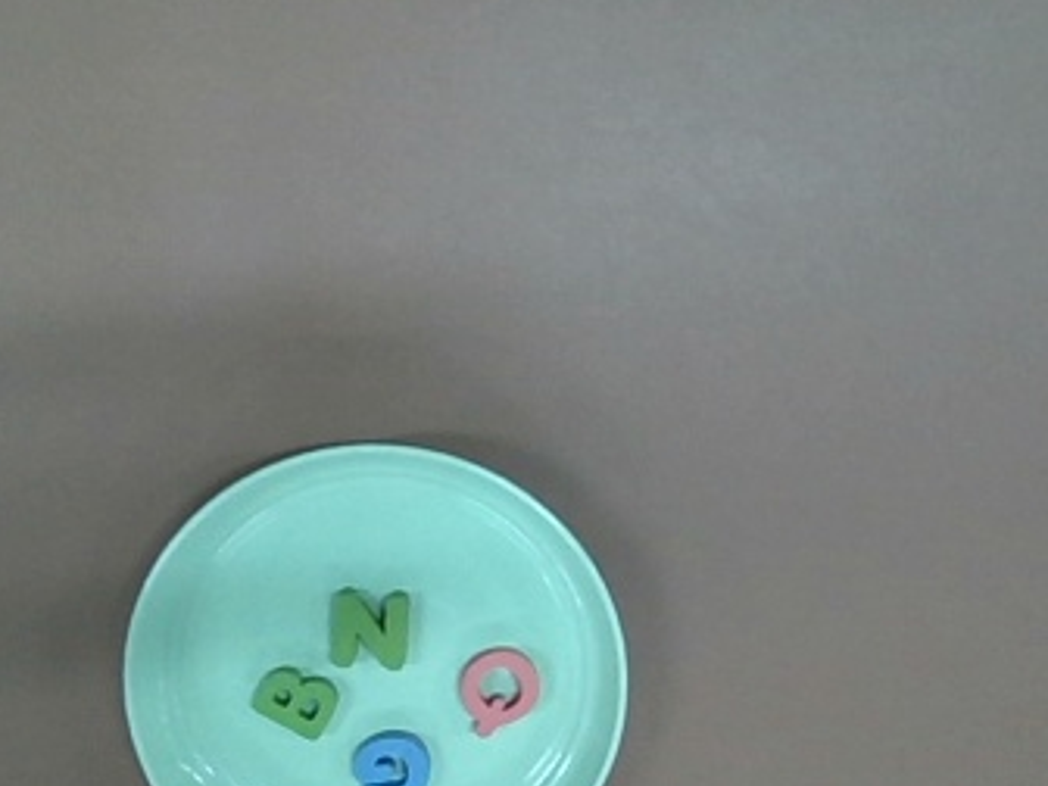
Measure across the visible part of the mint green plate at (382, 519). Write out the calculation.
Actual size ≈ 19.7 cm
Edges: (126, 679), (625, 679)
Size in the image = 625 - 126 = 499 px
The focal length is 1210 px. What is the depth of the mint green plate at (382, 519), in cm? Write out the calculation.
Depth = focal length · actual size / size in the image = 1210 · 19.7 / 499 = 47.8 cm
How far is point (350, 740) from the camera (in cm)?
50.5
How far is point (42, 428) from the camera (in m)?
0.473
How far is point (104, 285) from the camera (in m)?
0.462
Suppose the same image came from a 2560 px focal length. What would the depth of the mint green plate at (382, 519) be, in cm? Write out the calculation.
Depth = focal length · actual size / size in the image = 2560 · 19.7 / 499 = 101.1 cm
